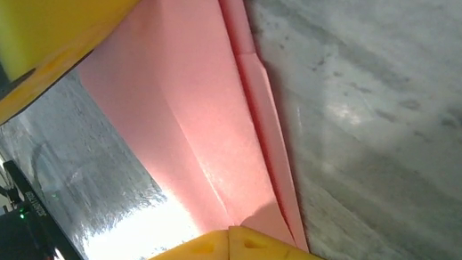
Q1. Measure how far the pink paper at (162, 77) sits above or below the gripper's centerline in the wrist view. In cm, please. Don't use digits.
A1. up by four centimetres

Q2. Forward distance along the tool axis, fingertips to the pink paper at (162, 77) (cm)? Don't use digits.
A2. two centimetres

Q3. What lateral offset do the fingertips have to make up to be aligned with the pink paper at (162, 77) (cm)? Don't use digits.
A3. left by two centimetres

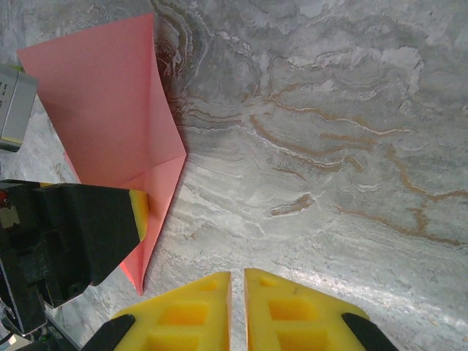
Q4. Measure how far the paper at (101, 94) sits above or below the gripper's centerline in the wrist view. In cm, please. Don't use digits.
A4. up by four centimetres

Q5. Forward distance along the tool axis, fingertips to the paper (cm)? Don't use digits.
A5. twelve centimetres

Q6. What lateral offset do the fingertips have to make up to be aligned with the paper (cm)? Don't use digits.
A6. left by nine centimetres

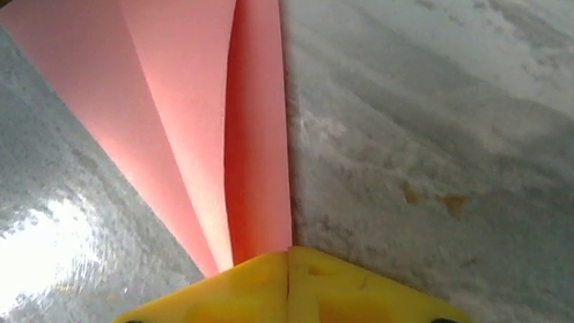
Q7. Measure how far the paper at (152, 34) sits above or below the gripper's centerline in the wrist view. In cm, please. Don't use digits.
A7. up by four centimetres

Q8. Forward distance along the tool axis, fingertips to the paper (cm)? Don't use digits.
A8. three centimetres

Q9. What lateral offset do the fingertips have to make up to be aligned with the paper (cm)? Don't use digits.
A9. left by three centimetres

